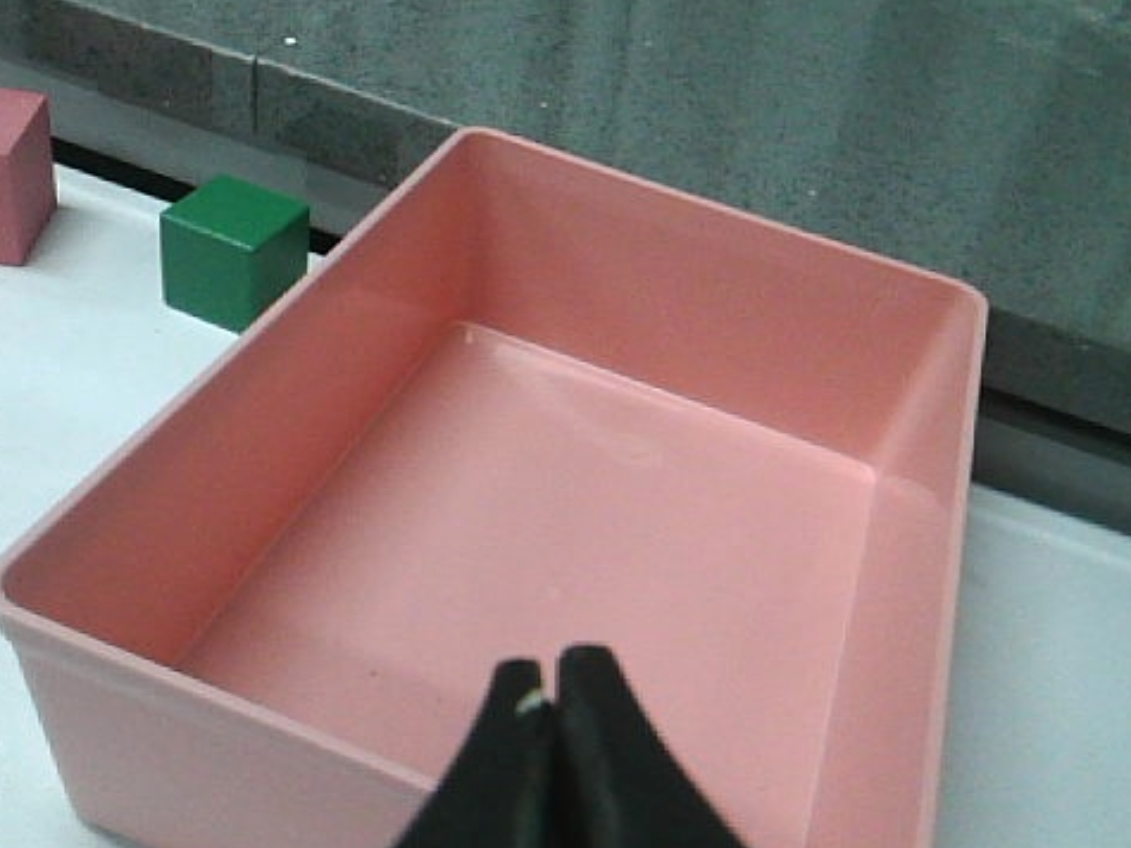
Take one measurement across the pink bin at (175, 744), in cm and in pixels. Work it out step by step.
Real size ≈ 25.8 cm
Edges: (76, 490), (959, 582)
Size in pixels = √((959 − 76)² + (582 − 490)²) = 888 px
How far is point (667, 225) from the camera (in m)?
0.52
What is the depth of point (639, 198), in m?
0.51
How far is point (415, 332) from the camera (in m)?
0.52
